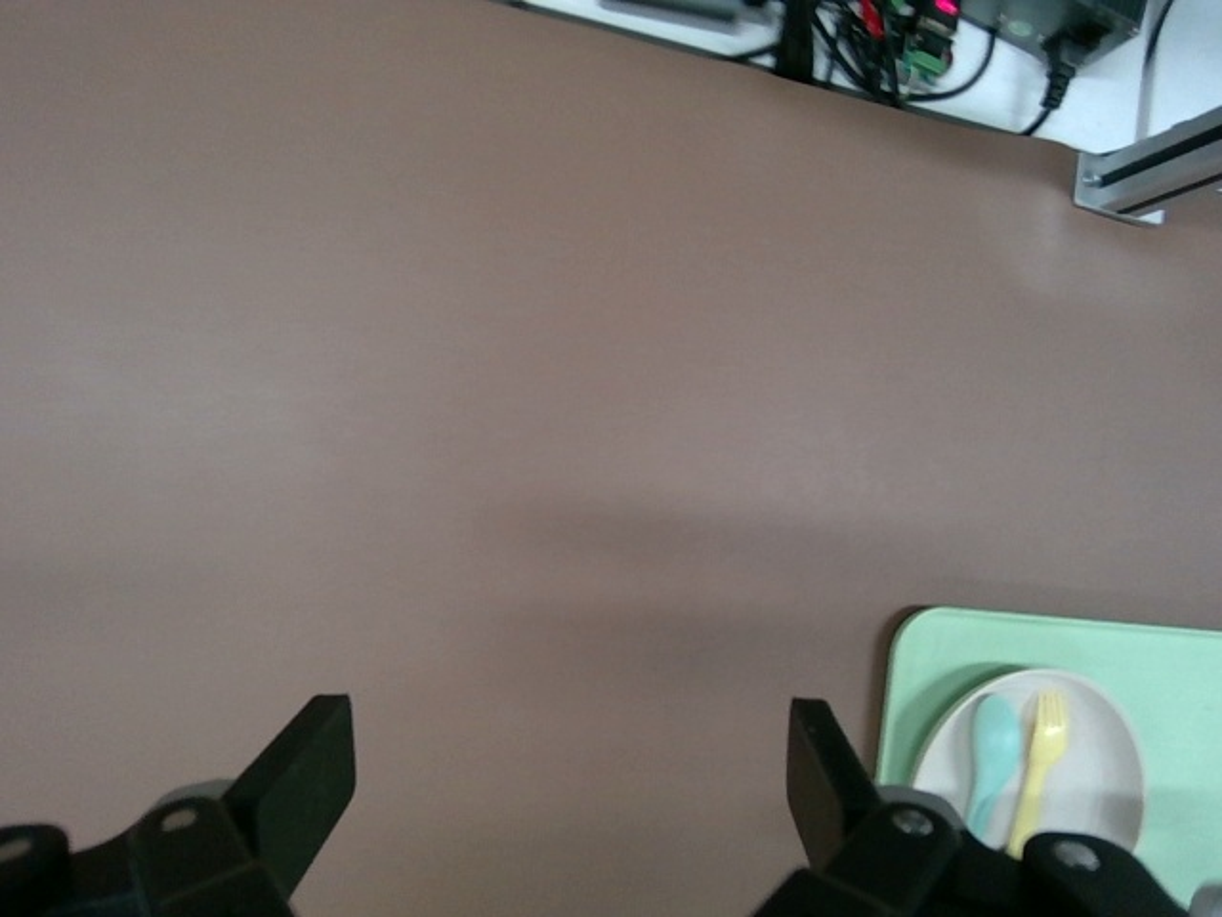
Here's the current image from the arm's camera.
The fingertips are 29.4 centimetres off the table.
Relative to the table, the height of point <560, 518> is 0.0 centimetres.
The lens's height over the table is 45.7 centimetres.
